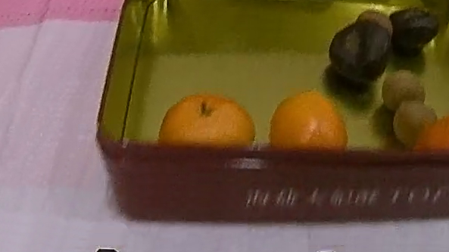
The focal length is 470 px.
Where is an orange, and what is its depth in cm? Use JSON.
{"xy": [306, 117], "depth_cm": 19.9}
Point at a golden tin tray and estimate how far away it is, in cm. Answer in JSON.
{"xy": [238, 18], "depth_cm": 29.9}
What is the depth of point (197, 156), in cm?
16.6
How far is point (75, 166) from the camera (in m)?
0.220
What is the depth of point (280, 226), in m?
0.200
